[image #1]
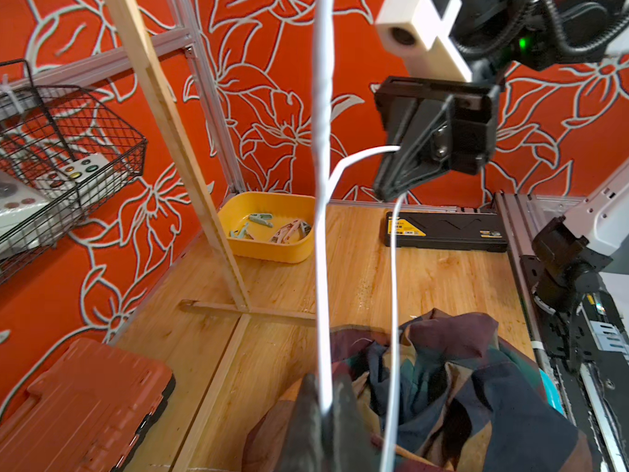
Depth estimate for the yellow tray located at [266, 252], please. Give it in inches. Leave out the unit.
26.6
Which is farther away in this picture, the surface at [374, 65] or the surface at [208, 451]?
surface at [374, 65]
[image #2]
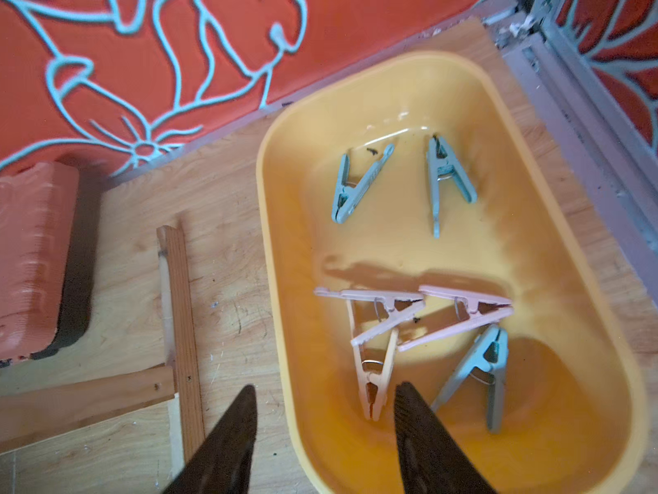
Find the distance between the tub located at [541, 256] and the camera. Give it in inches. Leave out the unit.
6.2
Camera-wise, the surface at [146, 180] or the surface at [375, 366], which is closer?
surface at [375, 366]
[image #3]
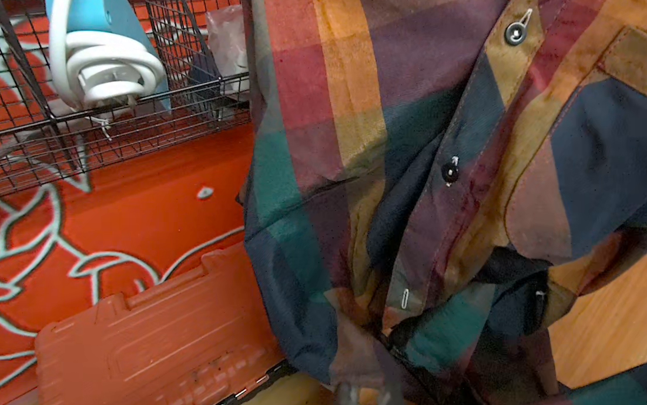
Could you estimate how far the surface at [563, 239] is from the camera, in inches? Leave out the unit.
8.1
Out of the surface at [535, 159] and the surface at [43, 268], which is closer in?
surface at [535, 159]
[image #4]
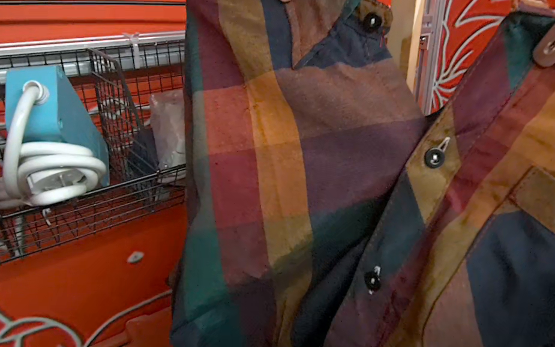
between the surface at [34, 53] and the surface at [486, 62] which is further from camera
surface at [34, 53]
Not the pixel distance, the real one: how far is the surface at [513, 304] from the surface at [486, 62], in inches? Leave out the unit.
5.1
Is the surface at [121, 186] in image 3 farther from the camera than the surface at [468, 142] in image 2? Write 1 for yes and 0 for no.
1
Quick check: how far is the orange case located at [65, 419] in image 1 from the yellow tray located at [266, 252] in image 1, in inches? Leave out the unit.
14.8
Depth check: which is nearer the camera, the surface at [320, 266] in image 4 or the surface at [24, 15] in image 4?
surface at [320, 266] in image 4
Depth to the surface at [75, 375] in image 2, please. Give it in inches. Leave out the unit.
11.3
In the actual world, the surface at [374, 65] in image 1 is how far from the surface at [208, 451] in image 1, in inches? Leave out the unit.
27.9
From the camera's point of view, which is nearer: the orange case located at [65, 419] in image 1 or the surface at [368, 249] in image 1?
orange case located at [65, 419] in image 1
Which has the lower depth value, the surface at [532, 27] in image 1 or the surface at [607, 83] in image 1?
surface at [532, 27] in image 1
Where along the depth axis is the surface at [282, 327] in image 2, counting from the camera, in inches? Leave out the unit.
6.7
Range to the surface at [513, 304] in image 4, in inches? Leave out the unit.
8.6
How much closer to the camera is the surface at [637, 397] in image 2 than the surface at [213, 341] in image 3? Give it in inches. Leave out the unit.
13.2
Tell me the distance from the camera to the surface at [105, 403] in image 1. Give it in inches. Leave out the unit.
18.1
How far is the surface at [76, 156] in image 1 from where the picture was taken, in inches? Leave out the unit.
19.8
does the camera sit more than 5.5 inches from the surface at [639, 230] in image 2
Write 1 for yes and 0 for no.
1
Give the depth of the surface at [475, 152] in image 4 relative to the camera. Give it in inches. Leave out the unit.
9.5
